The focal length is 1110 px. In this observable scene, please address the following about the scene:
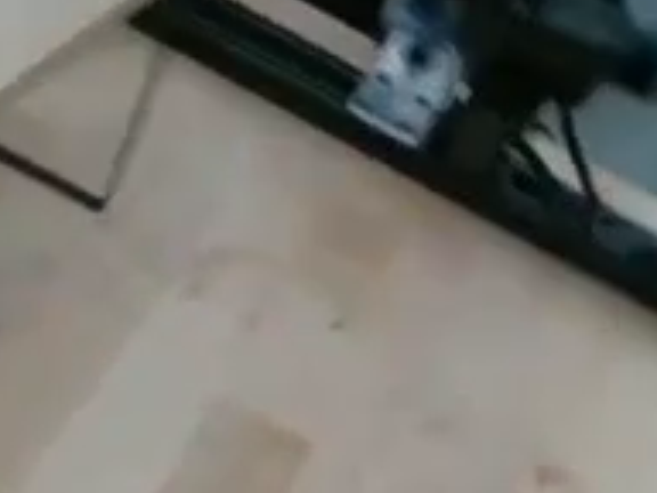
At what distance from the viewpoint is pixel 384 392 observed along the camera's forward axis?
1.811 ft

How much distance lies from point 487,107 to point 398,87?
0.256 ft

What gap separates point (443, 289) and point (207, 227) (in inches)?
5.75

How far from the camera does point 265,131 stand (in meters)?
0.709

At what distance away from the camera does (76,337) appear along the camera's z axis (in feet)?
1.600

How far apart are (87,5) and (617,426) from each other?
14.68 inches

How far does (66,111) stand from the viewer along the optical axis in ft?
2.064

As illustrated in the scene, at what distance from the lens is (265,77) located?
74.4 cm

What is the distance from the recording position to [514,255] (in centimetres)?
72.2

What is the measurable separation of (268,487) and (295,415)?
0.052m

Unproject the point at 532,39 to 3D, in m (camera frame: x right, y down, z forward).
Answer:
(0.123, -0.124, 0.696)

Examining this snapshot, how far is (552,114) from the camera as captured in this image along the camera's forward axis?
0.732m

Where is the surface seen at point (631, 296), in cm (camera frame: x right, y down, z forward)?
(20.1, 3.4, 74.3)

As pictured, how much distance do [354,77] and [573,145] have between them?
0.156m

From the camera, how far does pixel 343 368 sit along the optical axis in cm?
55.3

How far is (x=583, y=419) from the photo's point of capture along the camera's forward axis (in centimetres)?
60.8

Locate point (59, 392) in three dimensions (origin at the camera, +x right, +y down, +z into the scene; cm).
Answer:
(-11.3, 6.1, 45.8)

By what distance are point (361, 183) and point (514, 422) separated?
7.91 inches
